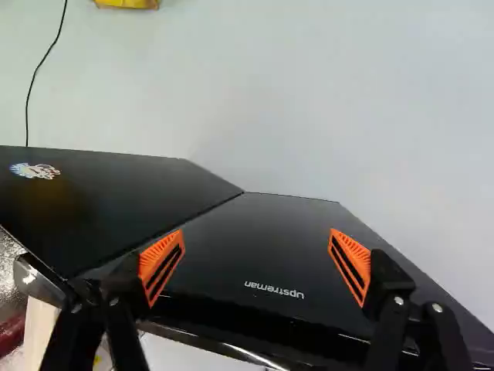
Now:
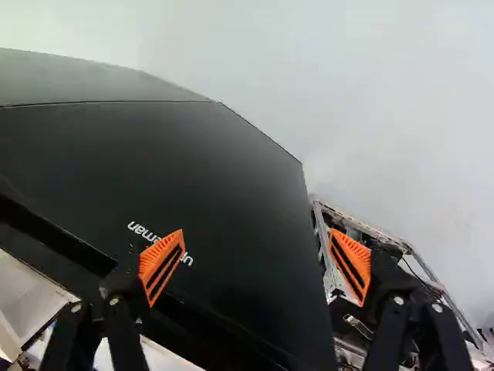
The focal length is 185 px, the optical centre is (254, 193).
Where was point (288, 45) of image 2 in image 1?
[309, 161]
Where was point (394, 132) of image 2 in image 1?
[397, 237]
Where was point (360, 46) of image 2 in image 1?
[366, 169]
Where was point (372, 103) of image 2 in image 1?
[377, 211]
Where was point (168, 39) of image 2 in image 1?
[217, 143]
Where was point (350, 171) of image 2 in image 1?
hidden
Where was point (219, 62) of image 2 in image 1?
[253, 164]
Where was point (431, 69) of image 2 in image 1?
[425, 191]
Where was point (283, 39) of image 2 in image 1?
[306, 156]
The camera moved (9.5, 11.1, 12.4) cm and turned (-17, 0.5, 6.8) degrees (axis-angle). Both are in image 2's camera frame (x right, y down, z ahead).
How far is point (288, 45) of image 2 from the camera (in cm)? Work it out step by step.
Match in image 1: (309, 161)
Lens distortion: small
With the camera's turn undone = (309, 161) rotated by (17, -0.5, -6.8) degrees = (305, 93)
Disparity in y = 93 − 45 = 48 px
Pixels from centre = 93 − 193 = -100 px
Depth = (focal length × move down − pixels from centre × move ahead) / disparity = (185 × 11.1 − (-100) × 12.4) / 48 = (2053.5 − (-1240)) / 48 = 3293.5 / 48 = 68.6 cm
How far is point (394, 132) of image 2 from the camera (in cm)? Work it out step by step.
Match in image 1: (397, 237)
Lens distortion: small
With the camera's turn undone = (397, 237) rotated by (17, -0.5, -6.8) degrees = (394, 165)
Disparity in y = 165 − 132 = 33 px
Pixels from centre = 165 − 193 = -28 px
Depth = (focal length × move down − pixels from centre × move ahead) / disparity = (185 × 11.1 − (-28) × 12.4) / 33 = (2053.5 − (-347.2)) / 33 = 2400.7 / 33 = 72.7 cm
